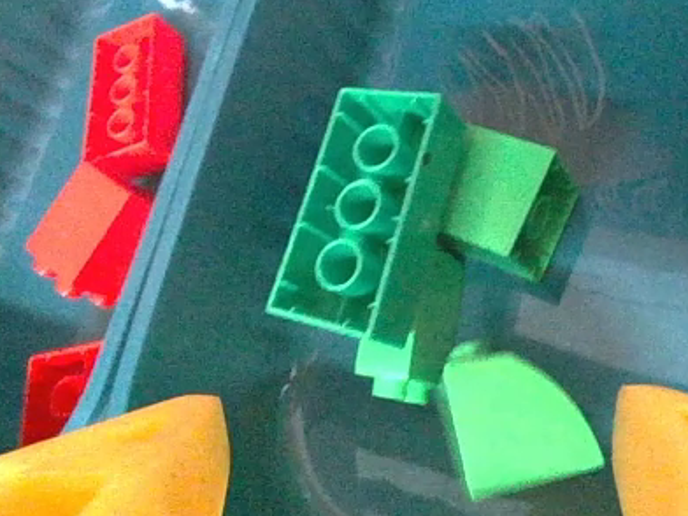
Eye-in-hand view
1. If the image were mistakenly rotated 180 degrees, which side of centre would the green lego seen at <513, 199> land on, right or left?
left
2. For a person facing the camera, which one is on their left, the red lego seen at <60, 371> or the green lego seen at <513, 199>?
the green lego
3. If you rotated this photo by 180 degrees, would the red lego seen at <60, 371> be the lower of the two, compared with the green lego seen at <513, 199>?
no
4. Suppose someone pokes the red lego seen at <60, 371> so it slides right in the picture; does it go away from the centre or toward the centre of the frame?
toward the centre
